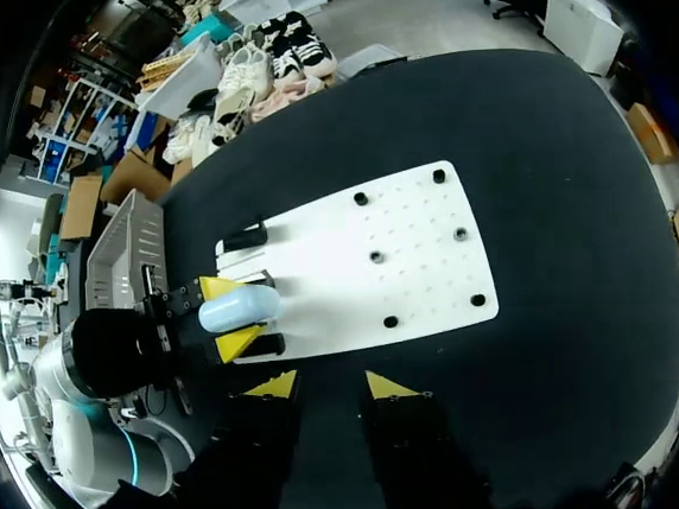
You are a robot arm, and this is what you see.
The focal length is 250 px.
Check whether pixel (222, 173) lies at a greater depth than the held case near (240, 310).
yes

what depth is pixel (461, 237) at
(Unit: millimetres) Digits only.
205

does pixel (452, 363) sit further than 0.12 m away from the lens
yes

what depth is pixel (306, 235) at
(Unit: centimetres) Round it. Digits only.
26

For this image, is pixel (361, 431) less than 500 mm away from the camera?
yes

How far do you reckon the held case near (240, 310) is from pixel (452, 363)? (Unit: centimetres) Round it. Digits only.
19

